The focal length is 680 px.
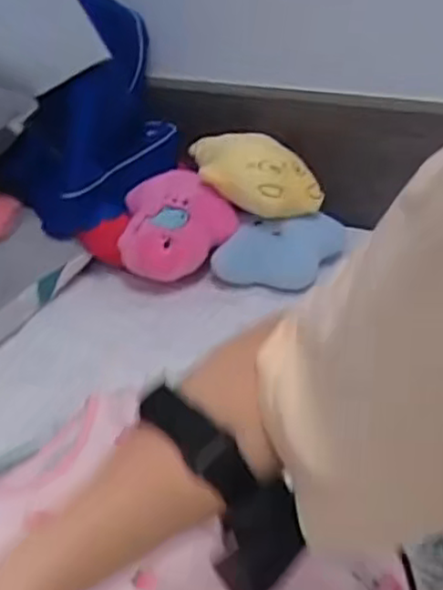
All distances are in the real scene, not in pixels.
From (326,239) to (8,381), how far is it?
0.521 metres

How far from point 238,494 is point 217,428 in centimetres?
3.8

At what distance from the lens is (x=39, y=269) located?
1045 mm

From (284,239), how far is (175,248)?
170 millimetres

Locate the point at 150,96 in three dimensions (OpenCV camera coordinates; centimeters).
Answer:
(-12.0, -33.6, 114.8)

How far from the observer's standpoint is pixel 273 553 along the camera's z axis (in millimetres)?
365

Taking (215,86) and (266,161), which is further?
(215,86)

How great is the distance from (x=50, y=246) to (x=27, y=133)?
17.7cm

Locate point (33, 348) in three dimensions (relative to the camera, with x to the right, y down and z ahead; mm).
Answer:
(-261, 73, 967)

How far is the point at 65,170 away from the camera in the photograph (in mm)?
1047

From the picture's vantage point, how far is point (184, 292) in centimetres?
107.4

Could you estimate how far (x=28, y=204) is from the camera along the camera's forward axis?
1.049 meters

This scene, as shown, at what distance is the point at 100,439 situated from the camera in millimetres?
740

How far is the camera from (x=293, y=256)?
3.514ft

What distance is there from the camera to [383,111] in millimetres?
1040

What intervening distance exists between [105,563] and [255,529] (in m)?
0.078

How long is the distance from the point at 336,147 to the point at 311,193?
0.080m

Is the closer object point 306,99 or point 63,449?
point 63,449

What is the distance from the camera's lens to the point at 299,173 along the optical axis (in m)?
1.046

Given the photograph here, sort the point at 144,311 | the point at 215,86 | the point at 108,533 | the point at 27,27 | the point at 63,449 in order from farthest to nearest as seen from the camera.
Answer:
the point at 215,86
the point at 144,311
the point at 27,27
the point at 63,449
the point at 108,533

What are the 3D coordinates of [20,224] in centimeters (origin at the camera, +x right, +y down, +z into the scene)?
(-30.0, -10.6, 102.9)

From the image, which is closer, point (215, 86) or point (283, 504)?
point (283, 504)

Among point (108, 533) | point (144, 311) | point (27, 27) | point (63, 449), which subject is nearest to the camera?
point (108, 533)
